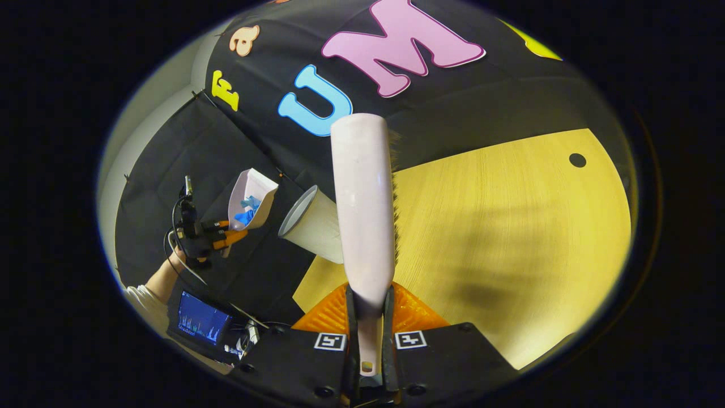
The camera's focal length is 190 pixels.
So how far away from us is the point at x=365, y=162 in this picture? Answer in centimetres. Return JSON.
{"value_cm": 9.5}
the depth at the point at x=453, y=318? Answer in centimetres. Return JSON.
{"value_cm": 24.6}
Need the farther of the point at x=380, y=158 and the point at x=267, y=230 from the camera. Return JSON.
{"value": "point at x=267, y=230"}
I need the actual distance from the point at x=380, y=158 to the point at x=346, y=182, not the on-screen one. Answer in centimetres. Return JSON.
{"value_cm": 2.4}
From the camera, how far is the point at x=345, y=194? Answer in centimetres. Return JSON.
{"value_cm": 9.9}
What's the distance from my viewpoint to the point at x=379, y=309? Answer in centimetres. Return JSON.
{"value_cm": 10.9}
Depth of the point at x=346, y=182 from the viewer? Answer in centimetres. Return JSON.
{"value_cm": 9.7}
